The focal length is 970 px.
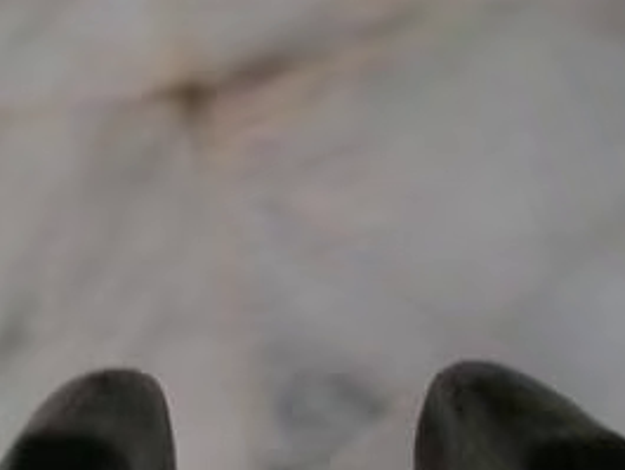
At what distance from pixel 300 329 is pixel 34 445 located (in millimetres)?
605

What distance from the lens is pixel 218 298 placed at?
68.0 cm

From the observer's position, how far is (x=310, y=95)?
0.720 meters

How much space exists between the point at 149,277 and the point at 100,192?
7.7 cm

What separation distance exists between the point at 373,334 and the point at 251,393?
0.314 feet

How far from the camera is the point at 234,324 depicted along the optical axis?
26.61 inches

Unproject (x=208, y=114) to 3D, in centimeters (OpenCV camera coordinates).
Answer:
(-7.8, -8.8, 71.7)

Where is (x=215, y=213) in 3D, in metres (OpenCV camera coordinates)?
(-0.071, -0.015, 0.694)

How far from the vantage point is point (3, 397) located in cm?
66.8

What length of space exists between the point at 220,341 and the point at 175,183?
122 mm

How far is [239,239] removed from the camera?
0.689 metres

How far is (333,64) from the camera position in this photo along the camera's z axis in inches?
28.72

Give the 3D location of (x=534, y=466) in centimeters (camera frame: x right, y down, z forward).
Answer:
(1.7, 1.8, 7.4)

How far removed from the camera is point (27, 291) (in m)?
0.688

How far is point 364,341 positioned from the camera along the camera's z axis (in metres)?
0.675

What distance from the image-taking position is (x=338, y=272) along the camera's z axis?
2.245ft
